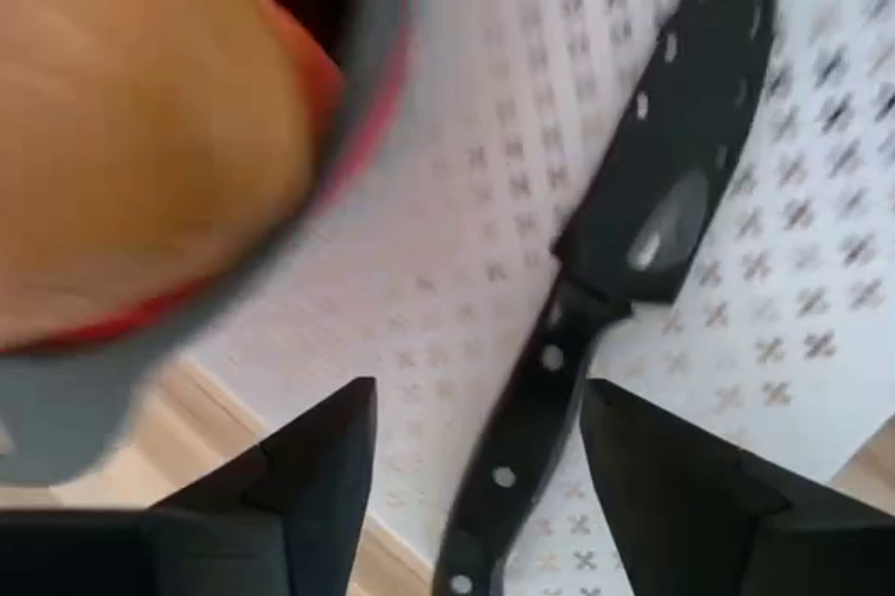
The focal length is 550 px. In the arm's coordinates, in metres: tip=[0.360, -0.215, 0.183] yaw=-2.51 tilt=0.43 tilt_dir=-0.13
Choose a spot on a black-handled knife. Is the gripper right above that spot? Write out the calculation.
Black-handled knife: at (628, 239)
Where the gripper would land: (522, 360)
Error right in the image: about 0.028 m
Error up in the image: about 0.033 m
Image right, in the arm's axes = (cos(yaw), sin(yaw)) = (cos(-2.51), sin(-2.51)) = (-0.807, -0.590)
Image up, in the arm's axes = (-sin(yaw), cos(yaw)) = (0.590, -0.807)
Move = error right * image right + error up * image up = 0.028 * (-0.807, -0.590) + 0.033 * (0.590, -0.807) = (-0.003, -0.043) m
New position = tip + move = (0.360, -0.215) + (-0.003, -0.043) = (0.357, -0.258) m
Distance to move = sqrt((-0.003)^2 + (-0.043)^2) = 0.043 m
Lined up (within 0.02 m)? 0.043 >= 0.02, so no
